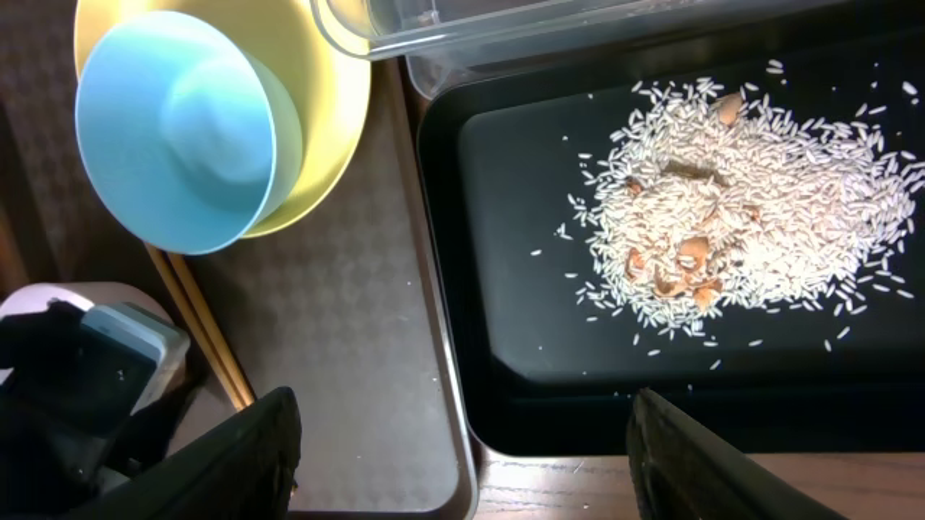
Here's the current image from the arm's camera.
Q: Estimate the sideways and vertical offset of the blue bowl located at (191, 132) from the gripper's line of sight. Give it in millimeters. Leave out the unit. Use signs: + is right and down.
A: (-164, -23)
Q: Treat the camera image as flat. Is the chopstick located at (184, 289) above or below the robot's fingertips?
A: above
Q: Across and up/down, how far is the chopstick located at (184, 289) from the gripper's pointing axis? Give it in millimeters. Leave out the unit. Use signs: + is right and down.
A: (-188, 80)
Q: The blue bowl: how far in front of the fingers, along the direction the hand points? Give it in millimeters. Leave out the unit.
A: 218
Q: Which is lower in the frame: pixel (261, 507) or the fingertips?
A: pixel (261, 507)
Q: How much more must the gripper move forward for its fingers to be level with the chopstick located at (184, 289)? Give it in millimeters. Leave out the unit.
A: 206
